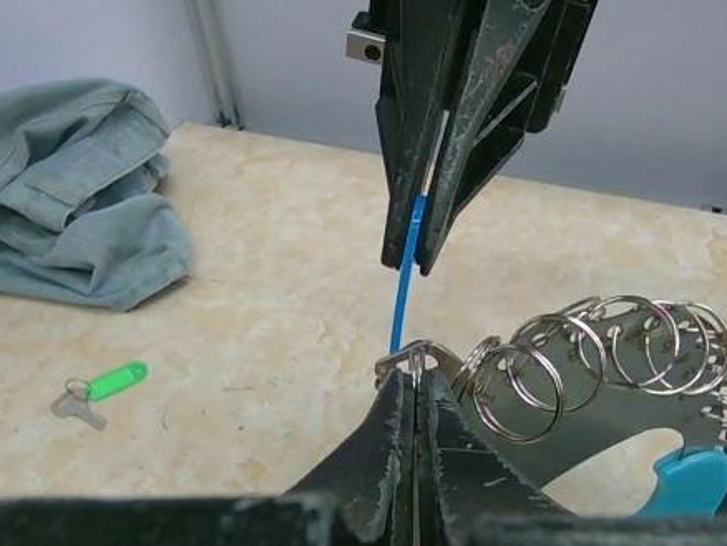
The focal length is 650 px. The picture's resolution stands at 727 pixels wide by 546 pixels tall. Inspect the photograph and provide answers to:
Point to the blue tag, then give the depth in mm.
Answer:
(404, 277), 180 mm

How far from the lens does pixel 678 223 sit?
60.2 centimetres

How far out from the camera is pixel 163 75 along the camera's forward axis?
85.8cm

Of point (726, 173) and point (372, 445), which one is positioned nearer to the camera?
point (372, 445)

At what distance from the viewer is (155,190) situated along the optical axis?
75.9 cm

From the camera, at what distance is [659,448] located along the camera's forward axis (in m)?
0.401

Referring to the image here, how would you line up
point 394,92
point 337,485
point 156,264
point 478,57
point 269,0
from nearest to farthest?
point 337,485
point 478,57
point 394,92
point 156,264
point 269,0

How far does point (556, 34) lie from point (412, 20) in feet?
0.175

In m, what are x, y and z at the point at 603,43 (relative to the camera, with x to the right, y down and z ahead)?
(0.243, -0.232, 0.649)

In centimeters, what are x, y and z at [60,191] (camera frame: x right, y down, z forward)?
(-27.2, -7.3, 61.0)

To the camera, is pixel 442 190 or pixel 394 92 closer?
pixel 442 190

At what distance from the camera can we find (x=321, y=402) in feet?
1.542

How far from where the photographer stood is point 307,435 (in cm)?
44.5

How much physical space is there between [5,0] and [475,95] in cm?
66.0

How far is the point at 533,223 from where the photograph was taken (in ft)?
2.050

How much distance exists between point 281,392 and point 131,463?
0.364 ft

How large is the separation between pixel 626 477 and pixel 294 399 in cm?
23.4

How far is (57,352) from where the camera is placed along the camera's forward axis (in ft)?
1.793
